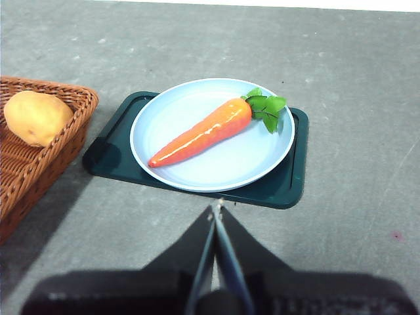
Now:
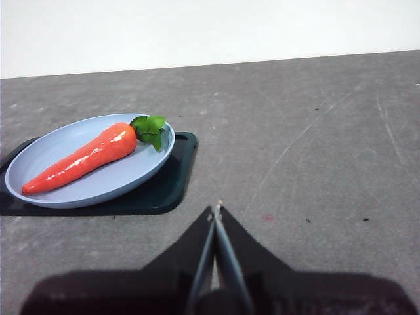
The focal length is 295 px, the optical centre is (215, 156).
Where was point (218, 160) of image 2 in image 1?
[334, 151]
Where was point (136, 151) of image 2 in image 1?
[247, 128]
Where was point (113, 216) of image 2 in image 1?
[234, 203]
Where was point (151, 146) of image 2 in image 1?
[262, 122]
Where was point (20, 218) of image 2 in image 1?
[145, 188]
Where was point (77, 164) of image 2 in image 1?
[197, 140]
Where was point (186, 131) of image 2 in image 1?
[295, 107]
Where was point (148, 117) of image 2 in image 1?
[268, 97]
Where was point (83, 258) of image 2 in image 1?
hidden
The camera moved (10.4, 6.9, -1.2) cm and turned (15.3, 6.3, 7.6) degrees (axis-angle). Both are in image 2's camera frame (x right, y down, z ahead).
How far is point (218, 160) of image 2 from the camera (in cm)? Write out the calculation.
In image 1: (334, 151)
Lens distortion: small
Corrected for the turn = (334, 151) rotated by (-15.3, -6.3, -7.6) degrees = (304, 216)
Shift in x = 304 - 218 = 86 px
Pixels from centre = 304 - 215 = 89 px
Depth = (focal length * move right - pixels from centre * move ahead) / shift = (295 * 10.4 - 89 * (-1.2)) / 86 = (3068 - (-106.8)) / 86 = 3174.8 / 86 = 36.9 cm
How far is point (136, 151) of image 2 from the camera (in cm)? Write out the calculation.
In image 1: (247, 128)
Lens distortion: small
Corrected for the turn = (247, 128) rotated by (-15.3, -6.3, -7.6) degrees = (216, 205)
Shift in x = 216 - 136 = 80 px
Pixels from centre = 216 - 215 = 1 px
Depth = (focal length * move right - pixels from centre * move ahead) / shift = (295 * 10.4 - 1 * (-1.2)) / 80 = (3068 - (-1.2)) / 80 = 3069.2 / 80 = 38.4 cm
